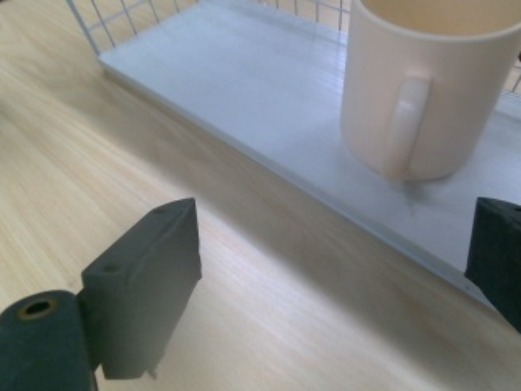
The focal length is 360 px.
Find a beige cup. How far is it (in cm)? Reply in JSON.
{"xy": [433, 48], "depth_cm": 13.9}
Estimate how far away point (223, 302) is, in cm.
18.7
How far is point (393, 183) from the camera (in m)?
0.210
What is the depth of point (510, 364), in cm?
16.2
